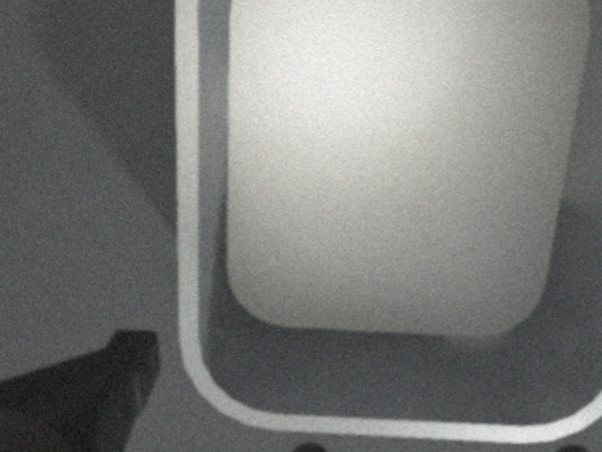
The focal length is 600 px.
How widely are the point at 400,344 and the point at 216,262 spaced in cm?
7.0

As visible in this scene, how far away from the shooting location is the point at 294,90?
0.189 m

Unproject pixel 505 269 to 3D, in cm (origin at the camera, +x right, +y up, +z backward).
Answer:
(7.0, -1.5, -20.5)

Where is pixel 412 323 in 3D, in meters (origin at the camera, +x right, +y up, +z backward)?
(0.040, -0.035, -0.212)

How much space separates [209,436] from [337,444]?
49 mm

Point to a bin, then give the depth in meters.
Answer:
(430, 162), 0.195 meters

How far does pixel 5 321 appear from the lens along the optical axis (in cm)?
21.9

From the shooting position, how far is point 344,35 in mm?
184

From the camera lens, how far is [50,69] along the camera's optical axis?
7.57 inches

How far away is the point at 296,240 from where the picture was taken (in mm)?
204

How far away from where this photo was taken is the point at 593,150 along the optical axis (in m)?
0.176

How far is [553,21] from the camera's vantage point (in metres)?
0.181

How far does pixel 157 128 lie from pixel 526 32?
120 mm

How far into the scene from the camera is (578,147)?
7.30 inches

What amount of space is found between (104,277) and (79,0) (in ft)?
0.302
